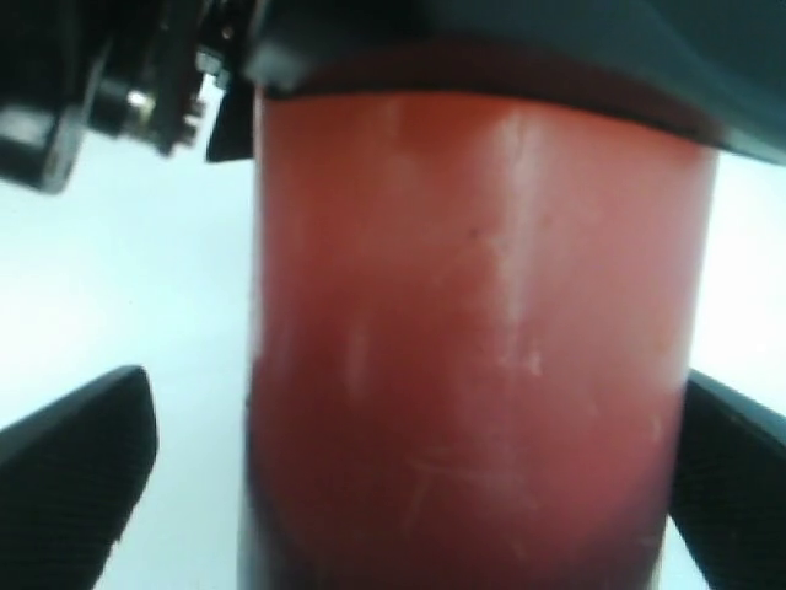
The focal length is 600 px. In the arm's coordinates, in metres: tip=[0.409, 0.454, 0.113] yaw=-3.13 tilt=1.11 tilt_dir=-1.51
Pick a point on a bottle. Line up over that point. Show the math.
Bottle: pixel (480, 331)
Spot straight below the gripper: (399, 440)
Error right in the image ≈ 0.013 m
Error up in the image ≈ -0.013 m, after correcting for the viewing angle (in raw pixels, the point is above the landing spot)
Image right, in the arm's axes = (cos(yaw), sin(yaw)) = (cos(-3.13), sin(-3.13)) = (-1.000, -0.012)
Image up, in the arm's axes = (-sin(yaw), cos(yaw)) = (0.012, -1.000)
Move = error right × image right + error up × image up = 0.013 × (-1.000, -0.012) + (-0.013) × (0.012, -1.000) = (-0.013, 0.013) m
Target = tip + move = (0.409, 0.454) + (-0.013, 0.013) = (0.396, 0.467) m
Distance to move = √((-0.013)² + 0.013²) = 0.018 m
Lined up to begin with (within 0.02 m)? 0.018 < 0.02, so yes
